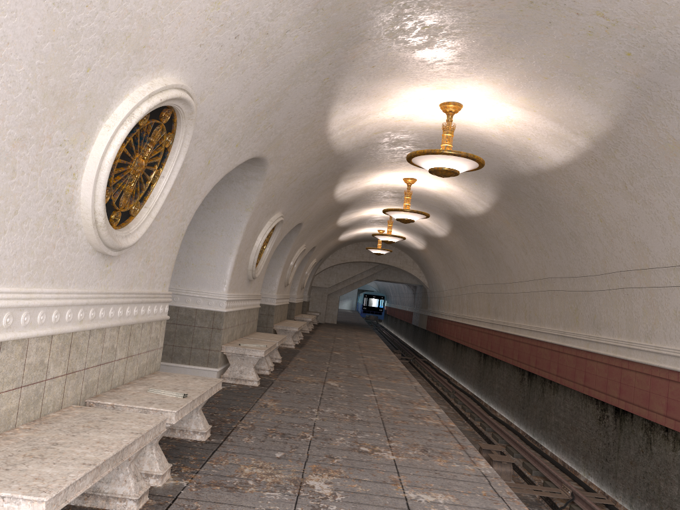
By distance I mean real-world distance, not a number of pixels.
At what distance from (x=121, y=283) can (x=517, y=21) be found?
406cm

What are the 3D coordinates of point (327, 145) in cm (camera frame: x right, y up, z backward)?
(-18, 155, -830)

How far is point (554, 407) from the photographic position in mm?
10823

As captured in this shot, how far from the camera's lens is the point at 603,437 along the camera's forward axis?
875 centimetres

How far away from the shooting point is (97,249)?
3.70 meters

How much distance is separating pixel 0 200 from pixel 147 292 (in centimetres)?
225

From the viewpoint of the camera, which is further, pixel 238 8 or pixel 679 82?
pixel 679 82

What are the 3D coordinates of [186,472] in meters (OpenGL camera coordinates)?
(-1.10, -1.55, -4.21)

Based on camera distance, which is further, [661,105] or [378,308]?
[378,308]

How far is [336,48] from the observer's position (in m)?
5.29

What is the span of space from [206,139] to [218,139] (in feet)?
0.78

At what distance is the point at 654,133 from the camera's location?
5.96 metres

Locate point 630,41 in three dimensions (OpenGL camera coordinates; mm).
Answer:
(2482, 1824, -5030)

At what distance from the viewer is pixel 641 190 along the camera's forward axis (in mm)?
6881

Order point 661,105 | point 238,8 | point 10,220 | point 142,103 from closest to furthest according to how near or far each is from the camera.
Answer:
1. point 10,220
2. point 142,103
3. point 238,8
4. point 661,105

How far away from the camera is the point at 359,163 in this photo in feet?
34.2

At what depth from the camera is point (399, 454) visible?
17.7ft

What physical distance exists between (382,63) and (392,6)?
3.88ft

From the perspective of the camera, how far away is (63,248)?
10.9 ft

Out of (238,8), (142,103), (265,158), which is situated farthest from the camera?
(265,158)

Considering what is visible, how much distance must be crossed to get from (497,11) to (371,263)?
892 inches

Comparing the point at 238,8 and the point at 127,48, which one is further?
the point at 238,8

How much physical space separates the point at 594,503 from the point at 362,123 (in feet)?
18.6
